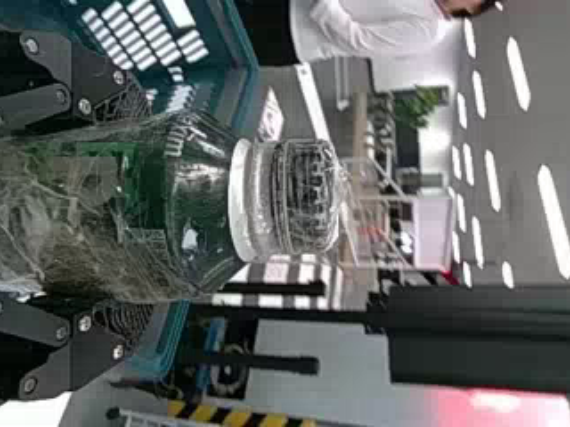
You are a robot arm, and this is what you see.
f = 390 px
Operator: Work out how far the spot at pixel (417, 305) is from the camera's viewpoint. Answer in centimetres. Leave out the unit.
Robot: 124.1
Operator: Work out how far the spot at pixel (547, 386) is from the camera's viewpoint. Answer in centimetres. Leave out the unit.
Robot: 111.2
Operator: Work out how far the spot at pixel (487, 305) is from the camera's viewpoint. Answer in centimetres. Leave out the unit.
Robot: 118.2
Operator: Work out how far the spot at pixel (102, 47) is from the camera's viewpoint. Answer in centimetres. Leave out the unit.
Robot: 57.4
Operator: Work out how far the spot at pixel (513, 301) is from the camera's viewpoint. Answer in centimetres. Leave out the unit.
Robot: 118.3
Operator: Work out how far the spot at pixel (447, 338) is from the camera's viewpoint. Answer in centimetres. Leave out the unit.
Robot: 118.4
